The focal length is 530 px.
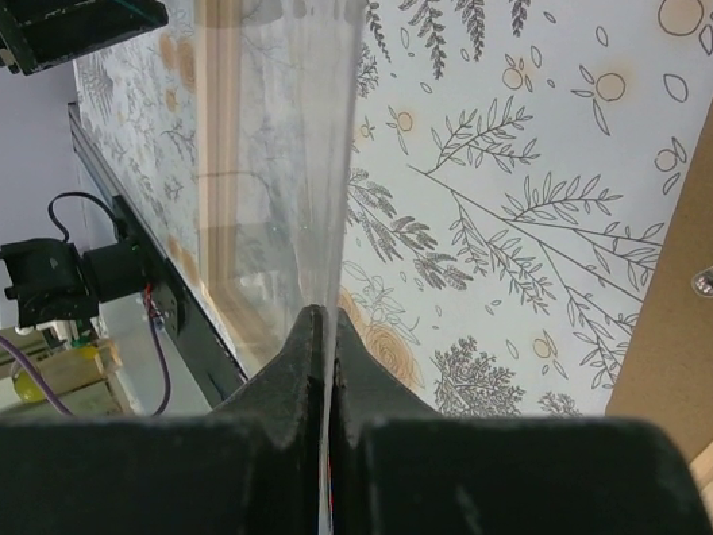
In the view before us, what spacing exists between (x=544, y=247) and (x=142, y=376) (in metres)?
0.805

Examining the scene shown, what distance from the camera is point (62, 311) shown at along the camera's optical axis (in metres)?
0.534

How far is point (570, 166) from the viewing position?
174 mm

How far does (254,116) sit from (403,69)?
0.457 feet

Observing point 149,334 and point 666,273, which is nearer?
point 666,273

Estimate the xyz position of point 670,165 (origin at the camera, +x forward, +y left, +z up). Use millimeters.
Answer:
(151, -88, 29)

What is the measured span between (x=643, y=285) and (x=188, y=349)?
1.673 ft

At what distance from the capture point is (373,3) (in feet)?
0.719

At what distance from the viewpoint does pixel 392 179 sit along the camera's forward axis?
0.244 meters

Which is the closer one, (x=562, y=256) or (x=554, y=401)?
(x=562, y=256)

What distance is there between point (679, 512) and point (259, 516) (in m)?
0.027

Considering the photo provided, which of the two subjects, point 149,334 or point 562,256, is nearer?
point 562,256

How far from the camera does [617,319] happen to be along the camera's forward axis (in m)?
0.177

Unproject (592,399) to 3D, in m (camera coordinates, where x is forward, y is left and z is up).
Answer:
(0.195, -0.085, -0.047)

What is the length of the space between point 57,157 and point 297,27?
0.680 m

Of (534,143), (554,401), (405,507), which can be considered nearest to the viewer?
(405,507)

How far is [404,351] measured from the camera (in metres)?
0.276

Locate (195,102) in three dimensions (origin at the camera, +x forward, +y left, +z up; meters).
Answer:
(0.391, 0.122, 0.125)

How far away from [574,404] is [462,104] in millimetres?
120

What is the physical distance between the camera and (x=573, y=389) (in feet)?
0.655

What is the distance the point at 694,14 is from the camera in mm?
136

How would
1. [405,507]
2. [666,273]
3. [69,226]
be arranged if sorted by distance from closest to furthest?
[405,507] → [666,273] → [69,226]

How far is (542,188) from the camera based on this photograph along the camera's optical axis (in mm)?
184
